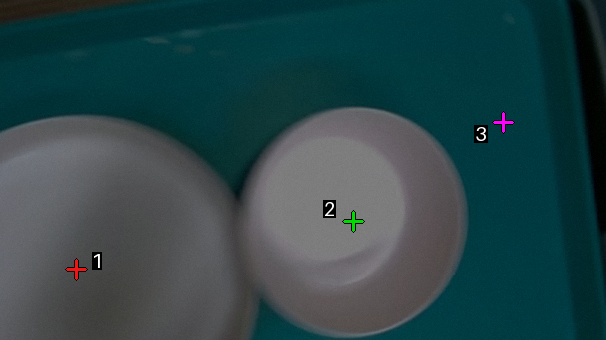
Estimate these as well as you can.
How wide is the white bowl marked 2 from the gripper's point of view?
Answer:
about 128 millimetres
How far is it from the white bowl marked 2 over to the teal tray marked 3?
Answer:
about 119 millimetres
